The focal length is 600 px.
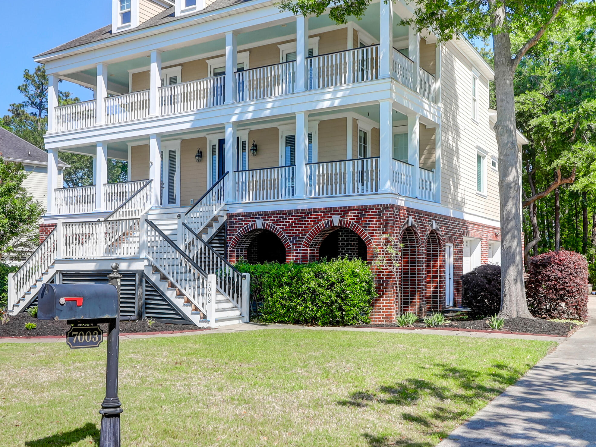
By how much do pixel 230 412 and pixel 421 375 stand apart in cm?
287

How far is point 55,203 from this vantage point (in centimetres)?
2059

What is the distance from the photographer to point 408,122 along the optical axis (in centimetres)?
1720

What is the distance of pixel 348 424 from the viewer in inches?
213

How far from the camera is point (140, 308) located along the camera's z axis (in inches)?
576

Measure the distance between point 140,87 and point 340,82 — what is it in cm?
945

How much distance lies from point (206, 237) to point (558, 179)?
18063 millimetres

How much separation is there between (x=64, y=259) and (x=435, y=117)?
11380 millimetres

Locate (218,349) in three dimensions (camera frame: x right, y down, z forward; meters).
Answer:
(-1.30, 2.06, 9.81)

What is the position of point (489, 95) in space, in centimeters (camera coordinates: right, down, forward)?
(978, -652, 3071)

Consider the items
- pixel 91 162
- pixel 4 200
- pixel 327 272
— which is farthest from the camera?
pixel 91 162

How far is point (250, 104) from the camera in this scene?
1730cm

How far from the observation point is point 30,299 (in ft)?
52.7

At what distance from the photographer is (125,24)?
21.6 metres

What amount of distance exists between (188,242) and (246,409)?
955 cm

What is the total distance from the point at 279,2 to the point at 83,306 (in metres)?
13.8

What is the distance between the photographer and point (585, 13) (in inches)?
623

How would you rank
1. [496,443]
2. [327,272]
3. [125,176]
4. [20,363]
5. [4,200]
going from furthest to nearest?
1. [125,176]
2. [4,200]
3. [327,272]
4. [20,363]
5. [496,443]

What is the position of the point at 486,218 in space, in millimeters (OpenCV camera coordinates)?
(7121, -192, 22729)

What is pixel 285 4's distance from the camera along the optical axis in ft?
49.4

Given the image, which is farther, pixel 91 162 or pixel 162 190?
pixel 91 162

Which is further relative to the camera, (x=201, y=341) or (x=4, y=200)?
(x=4, y=200)

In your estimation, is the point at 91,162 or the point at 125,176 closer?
the point at 125,176
